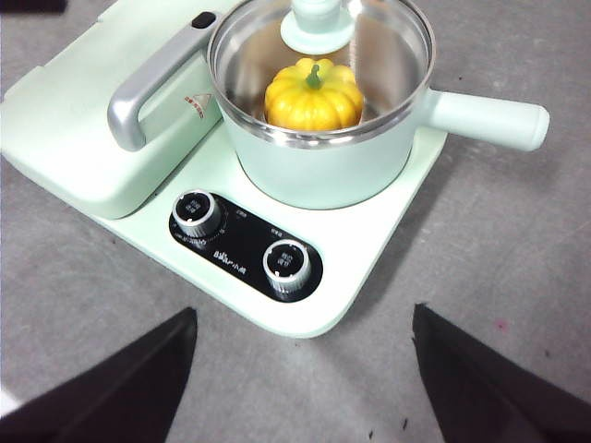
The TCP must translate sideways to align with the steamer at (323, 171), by 0.5 inches to the right.
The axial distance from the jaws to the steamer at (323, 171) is 6.8 inches.
